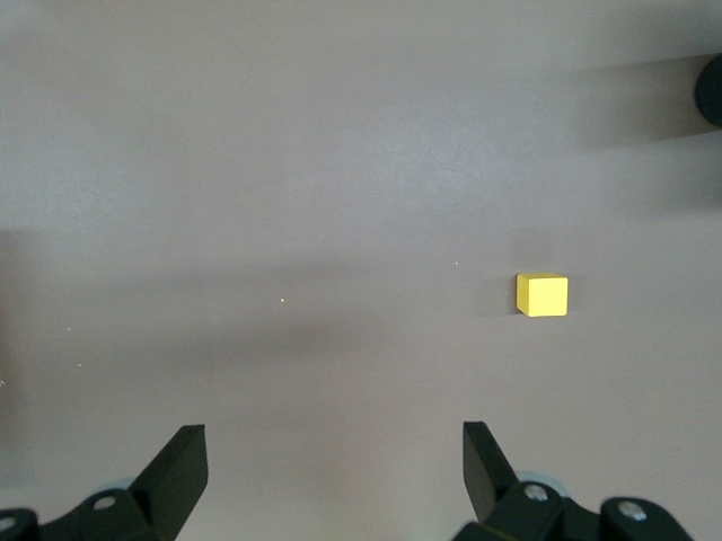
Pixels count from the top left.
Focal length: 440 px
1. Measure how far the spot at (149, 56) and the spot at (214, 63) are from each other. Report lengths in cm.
about 8.6 cm
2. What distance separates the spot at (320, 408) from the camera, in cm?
about 63.3 cm
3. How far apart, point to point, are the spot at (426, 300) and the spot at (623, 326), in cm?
about 27.9 cm
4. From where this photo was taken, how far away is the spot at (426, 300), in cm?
about 60.8 cm
